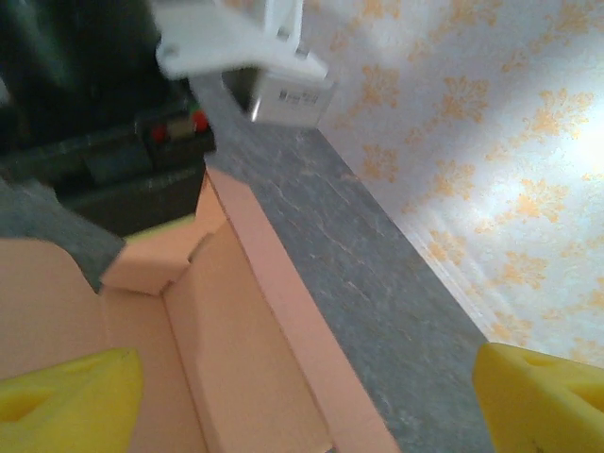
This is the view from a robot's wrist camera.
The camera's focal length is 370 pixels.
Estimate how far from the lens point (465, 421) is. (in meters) 0.402
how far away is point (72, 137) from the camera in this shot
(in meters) 0.111
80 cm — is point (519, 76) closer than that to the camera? Yes.
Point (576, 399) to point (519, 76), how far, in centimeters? 38.9
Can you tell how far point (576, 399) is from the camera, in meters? 0.064
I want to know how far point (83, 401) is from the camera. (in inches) 2.8
